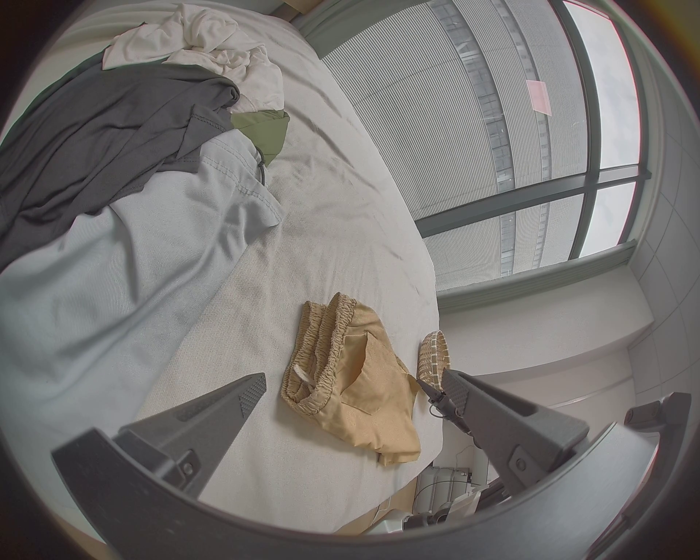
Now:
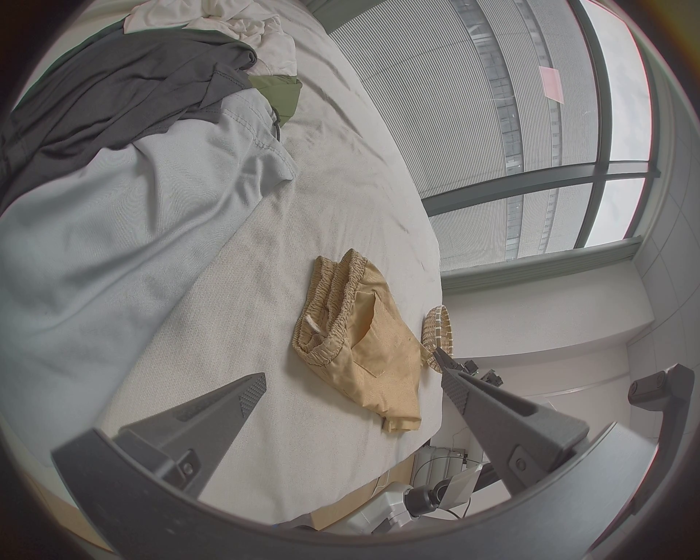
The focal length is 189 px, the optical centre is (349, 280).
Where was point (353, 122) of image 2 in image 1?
[343, 152]
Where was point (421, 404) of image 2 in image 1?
[419, 435]
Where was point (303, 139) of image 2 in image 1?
[290, 176]
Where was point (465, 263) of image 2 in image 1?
[460, 281]
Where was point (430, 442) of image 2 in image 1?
[433, 464]
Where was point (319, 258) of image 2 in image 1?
[307, 303]
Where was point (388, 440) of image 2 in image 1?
[384, 473]
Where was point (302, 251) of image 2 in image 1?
[290, 297]
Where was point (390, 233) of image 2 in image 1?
[382, 263]
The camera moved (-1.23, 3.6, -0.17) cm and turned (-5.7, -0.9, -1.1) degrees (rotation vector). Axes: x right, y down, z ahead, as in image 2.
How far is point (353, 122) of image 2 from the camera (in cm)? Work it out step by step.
Same point in image 1: (343, 152)
Lens distortion: too large to triangulate
Depth ≈ 43.2 cm
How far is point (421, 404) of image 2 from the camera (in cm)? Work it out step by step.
Same point in image 1: (419, 435)
Lens distortion: too large to triangulate
Depth ≈ 57.8 cm
